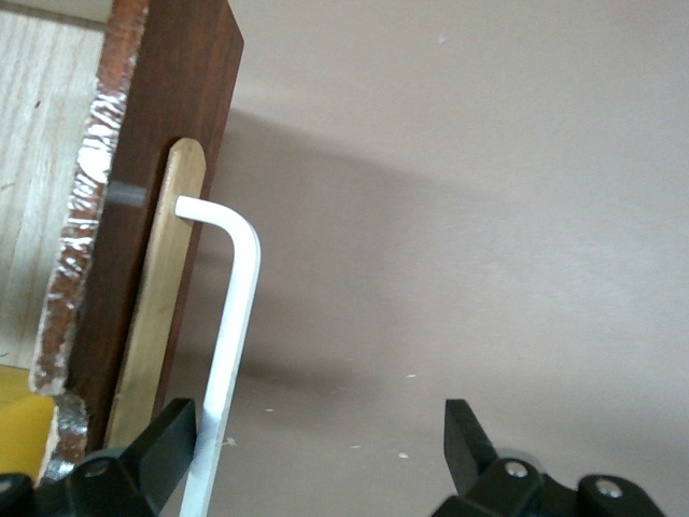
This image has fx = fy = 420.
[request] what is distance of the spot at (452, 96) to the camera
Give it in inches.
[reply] 12 inches
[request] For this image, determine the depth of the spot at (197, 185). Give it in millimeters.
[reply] 157 millimeters
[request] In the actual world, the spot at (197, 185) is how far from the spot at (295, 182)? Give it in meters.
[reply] 0.14 meters
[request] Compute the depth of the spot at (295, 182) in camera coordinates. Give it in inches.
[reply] 12 inches
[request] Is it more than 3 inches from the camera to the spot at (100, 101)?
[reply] Yes
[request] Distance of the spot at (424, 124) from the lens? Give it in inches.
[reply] 12 inches
